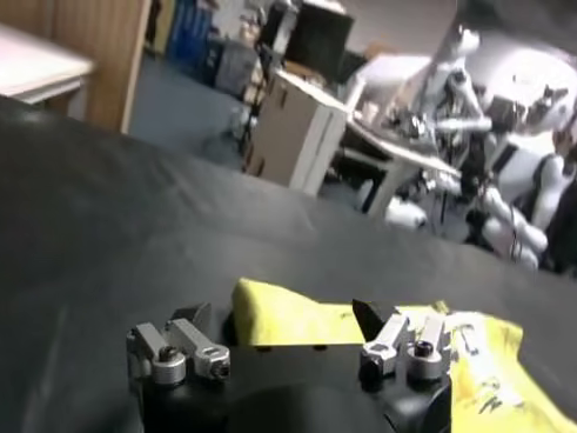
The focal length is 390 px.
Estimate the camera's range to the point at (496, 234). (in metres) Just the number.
2.002
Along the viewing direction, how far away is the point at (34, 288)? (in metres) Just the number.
0.262
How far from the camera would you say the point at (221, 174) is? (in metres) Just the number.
0.584
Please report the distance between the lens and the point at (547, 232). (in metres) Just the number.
1.878
